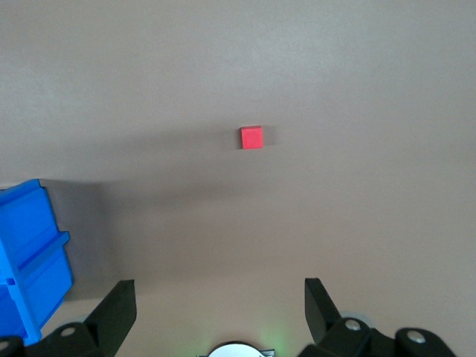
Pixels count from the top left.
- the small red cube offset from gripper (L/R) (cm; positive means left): -3.5
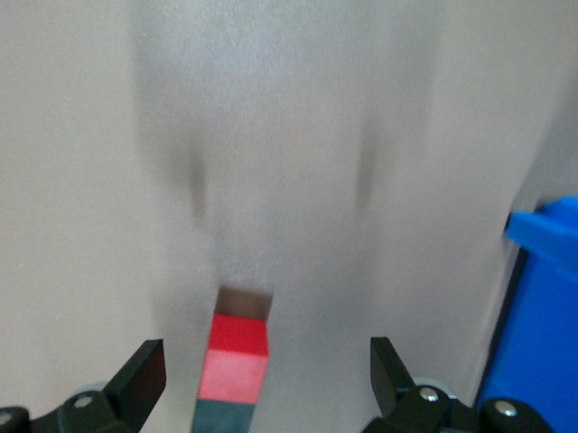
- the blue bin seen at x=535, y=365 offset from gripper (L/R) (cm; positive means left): -15.8
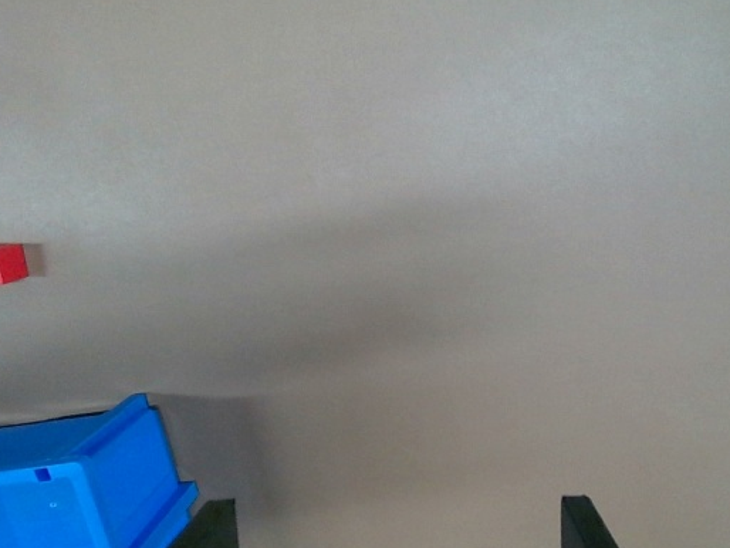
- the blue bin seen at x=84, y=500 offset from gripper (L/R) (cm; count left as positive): 29.0
